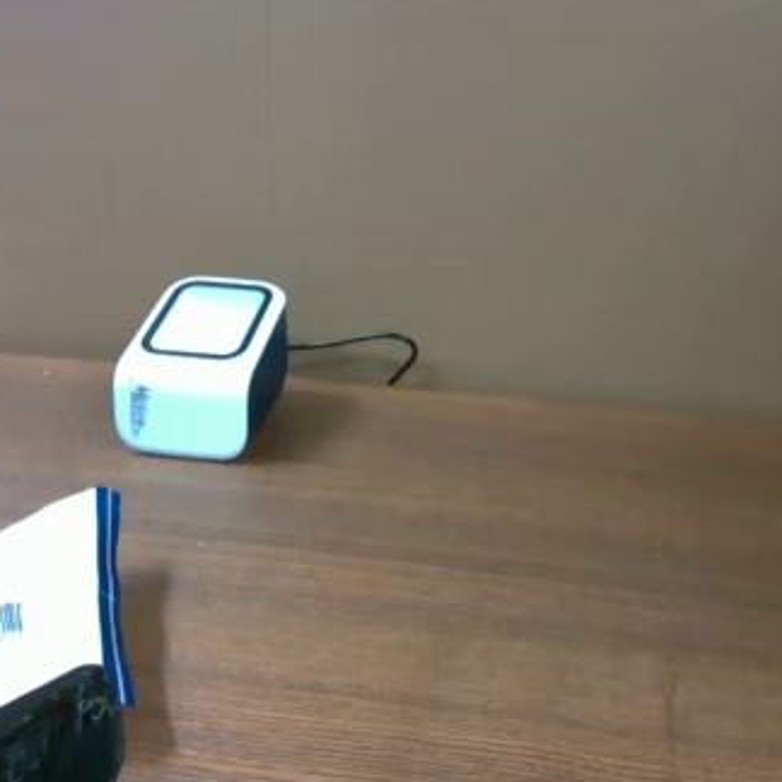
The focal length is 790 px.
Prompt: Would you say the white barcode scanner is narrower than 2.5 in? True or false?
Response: false

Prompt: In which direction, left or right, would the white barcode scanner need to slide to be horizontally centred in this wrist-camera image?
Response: right

